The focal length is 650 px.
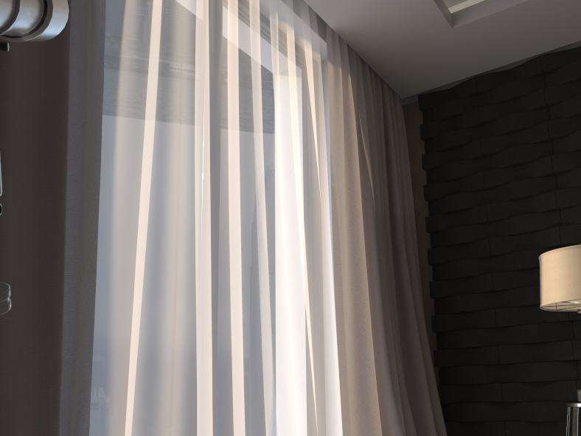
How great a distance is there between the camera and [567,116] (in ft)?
11.2

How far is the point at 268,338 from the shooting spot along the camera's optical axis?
2.44m

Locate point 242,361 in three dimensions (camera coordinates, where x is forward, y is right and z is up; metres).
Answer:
(2.27, -0.17, -0.50)

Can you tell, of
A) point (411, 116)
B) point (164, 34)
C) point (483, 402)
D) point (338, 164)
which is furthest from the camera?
point (411, 116)

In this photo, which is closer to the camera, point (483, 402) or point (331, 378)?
point (331, 378)

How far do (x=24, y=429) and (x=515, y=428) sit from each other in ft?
8.64

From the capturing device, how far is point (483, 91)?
380 cm

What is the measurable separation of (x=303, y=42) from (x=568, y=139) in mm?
1516

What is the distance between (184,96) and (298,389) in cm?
126

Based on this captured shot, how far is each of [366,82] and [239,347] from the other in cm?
196

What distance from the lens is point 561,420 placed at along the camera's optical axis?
3.13 m

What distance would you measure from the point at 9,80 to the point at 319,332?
5.75 feet

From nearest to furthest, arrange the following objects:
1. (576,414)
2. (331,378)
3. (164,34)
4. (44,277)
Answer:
1. (44,277)
2. (164,34)
3. (576,414)
4. (331,378)

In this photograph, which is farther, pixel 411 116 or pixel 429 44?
pixel 411 116

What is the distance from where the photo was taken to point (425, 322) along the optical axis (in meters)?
3.66

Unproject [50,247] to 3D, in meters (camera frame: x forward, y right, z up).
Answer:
(1.56, -0.55, -0.07)

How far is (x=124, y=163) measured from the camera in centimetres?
201

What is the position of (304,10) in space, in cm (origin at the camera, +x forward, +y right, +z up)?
(319, 7, 101)

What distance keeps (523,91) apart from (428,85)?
0.60 m

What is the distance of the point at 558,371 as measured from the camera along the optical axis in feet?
10.5

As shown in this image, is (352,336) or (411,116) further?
(411,116)

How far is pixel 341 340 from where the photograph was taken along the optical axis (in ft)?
9.83

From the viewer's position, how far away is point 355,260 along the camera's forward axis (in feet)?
10.4
